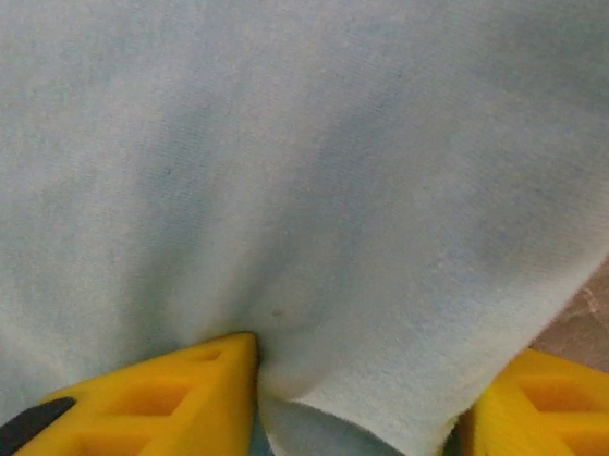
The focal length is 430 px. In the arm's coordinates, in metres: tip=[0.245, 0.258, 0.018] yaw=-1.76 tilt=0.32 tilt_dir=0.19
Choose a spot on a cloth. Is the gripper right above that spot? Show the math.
Cloth: at (360, 150)
Where the gripper would land: (354, 351)
Offset right in the image ≈ 0.001 m
Offset up in the image ≈ 0.044 m
Image right, in the arm's axes = (cos(yaw), sin(yaw)) = (cos(-1.76), sin(-1.76)) = (-0.188, -0.982)
Image up, in the arm's axes = (-sin(yaw), cos(yaw)) = (0.982, -0.188)
Move = offset right · image right + offset up · image up = 0.001 · (-0.188, -0.982) + 0.044 · (0.982, -0.188) = (0.043, -0.009) m
Goal = tip + move = (0.245, 0.258) + (0.043, -0.009) = (0.288, 0.249) m
Distance to move = √(0.043² + (-0.009)²) = 0.044 m
Lined up (within 0.02 m)? 0.044 ≥ 0.02, so no
